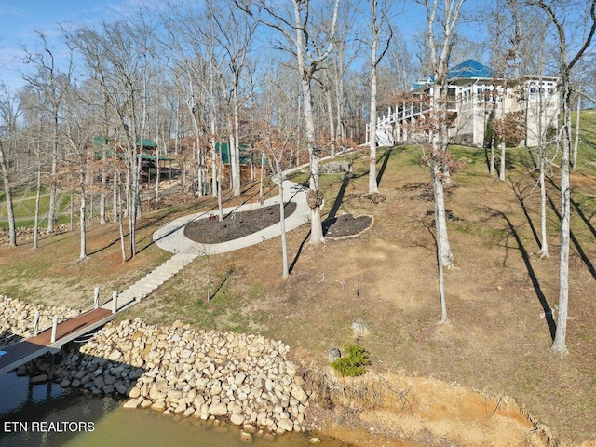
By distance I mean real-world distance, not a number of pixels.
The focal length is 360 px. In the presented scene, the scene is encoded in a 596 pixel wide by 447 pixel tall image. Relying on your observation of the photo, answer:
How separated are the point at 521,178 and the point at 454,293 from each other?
590 inches

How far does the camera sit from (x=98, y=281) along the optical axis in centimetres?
1762

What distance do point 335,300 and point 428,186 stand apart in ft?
43.4

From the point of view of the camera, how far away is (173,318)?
546 inches

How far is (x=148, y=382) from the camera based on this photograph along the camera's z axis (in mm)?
11219

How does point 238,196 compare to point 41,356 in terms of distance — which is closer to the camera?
point 41,356

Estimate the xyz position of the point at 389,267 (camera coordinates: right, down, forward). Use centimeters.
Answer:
(377, 182, 1464)

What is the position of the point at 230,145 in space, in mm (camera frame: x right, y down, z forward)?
(-5513, -6349, 29062)

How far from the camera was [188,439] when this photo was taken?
9.16 meters

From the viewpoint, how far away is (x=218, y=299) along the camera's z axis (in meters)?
14.6

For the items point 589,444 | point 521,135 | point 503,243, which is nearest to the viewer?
point 589,444

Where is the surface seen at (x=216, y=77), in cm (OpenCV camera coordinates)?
(-706, -1262, 3083)

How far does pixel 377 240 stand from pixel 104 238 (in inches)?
685

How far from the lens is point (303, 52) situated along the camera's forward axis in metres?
16.0

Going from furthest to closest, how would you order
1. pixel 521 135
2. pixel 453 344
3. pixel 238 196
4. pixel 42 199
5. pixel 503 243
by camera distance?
pixel 42 199, pixel 238 196, pixel 521 135, pixel 503 243, pixel 453 344

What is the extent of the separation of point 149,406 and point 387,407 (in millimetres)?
6890

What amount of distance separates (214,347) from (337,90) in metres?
28.4

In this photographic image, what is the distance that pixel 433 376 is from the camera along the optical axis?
989 cm

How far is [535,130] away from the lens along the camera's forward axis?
3108 cm

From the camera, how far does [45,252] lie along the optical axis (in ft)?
72.2

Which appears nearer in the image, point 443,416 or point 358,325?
point 443,416

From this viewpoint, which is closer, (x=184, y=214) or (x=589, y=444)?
(x=589, y=444)

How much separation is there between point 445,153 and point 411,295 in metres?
6.10
